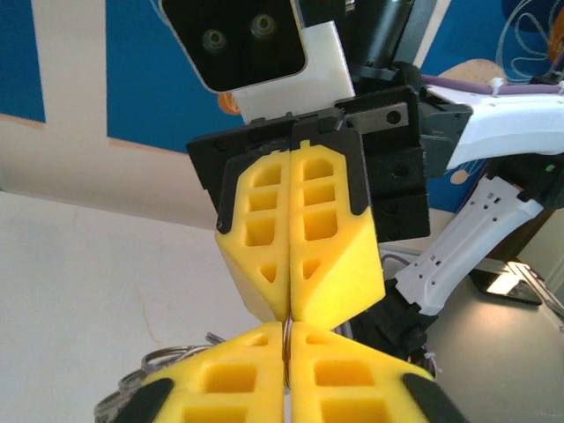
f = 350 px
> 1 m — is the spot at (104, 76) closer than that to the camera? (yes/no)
Yes.
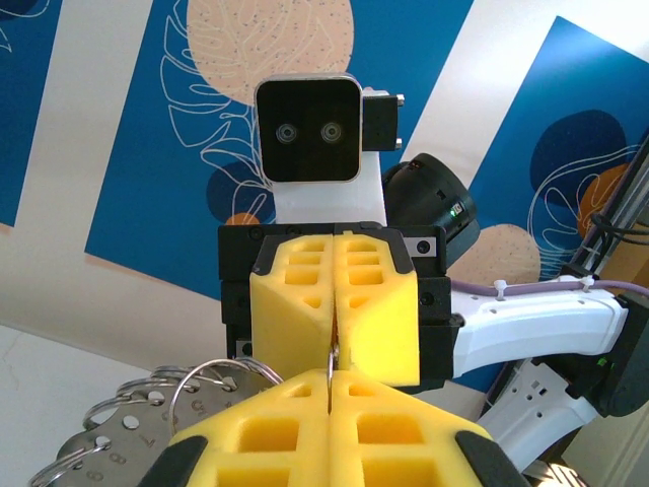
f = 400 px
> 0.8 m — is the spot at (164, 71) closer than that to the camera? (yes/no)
Yes.
